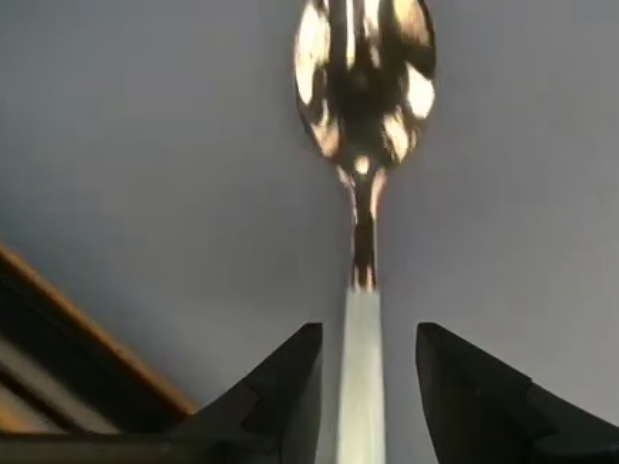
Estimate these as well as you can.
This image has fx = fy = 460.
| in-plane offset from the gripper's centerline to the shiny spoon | 0.3 cm left; 6.3 cm up |
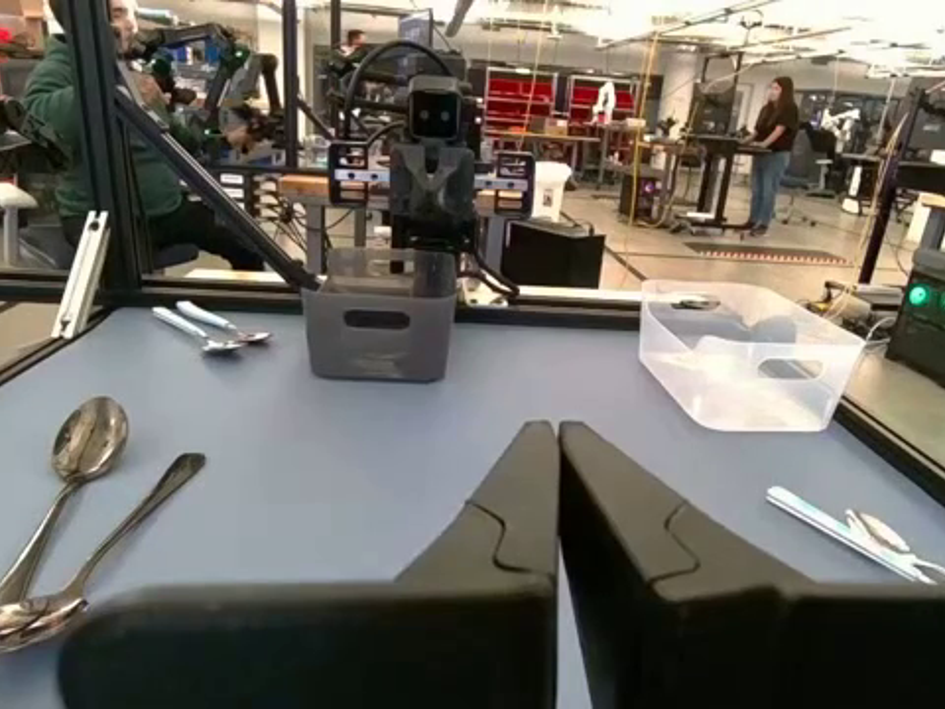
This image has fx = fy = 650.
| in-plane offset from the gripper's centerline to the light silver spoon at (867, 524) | 24.0 cm right; 19.9 cm down |
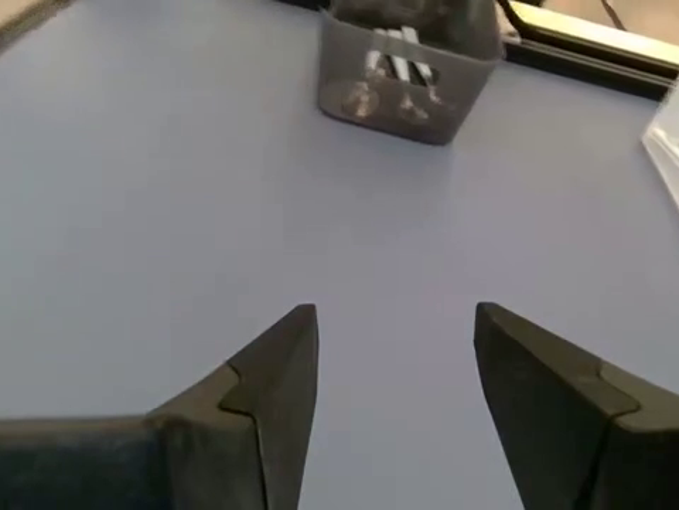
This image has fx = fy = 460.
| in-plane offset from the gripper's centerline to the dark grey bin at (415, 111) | 4.0 cm right; 3.2 cm up |
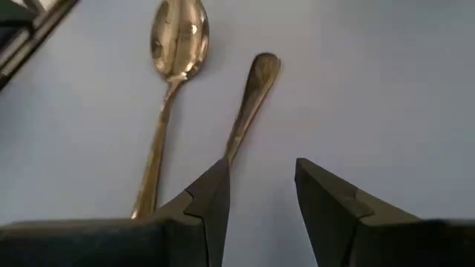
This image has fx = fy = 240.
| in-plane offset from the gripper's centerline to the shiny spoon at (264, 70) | 0.8 cm right; 3.7 cm up |
